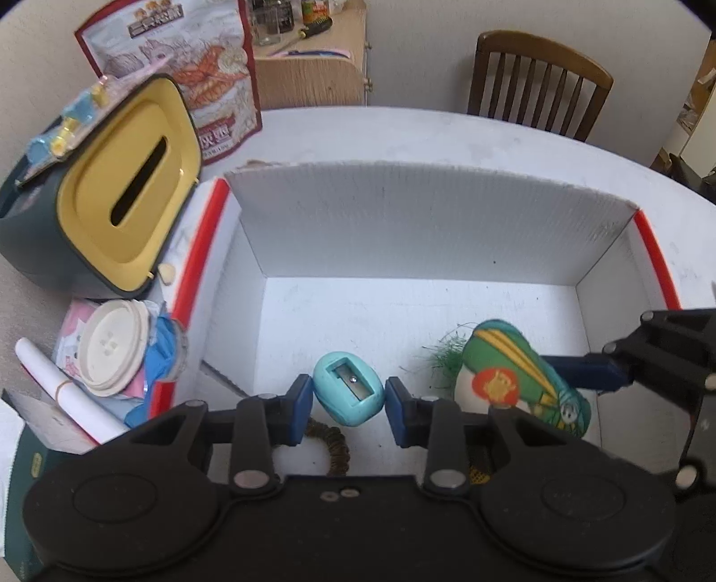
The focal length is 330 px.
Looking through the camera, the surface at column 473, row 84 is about 75cm away.
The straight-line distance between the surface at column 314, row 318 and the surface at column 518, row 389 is 16cm.
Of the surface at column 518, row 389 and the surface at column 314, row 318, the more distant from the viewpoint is the surface at column 314, row 318.
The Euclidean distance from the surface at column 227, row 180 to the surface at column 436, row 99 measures 103cm.
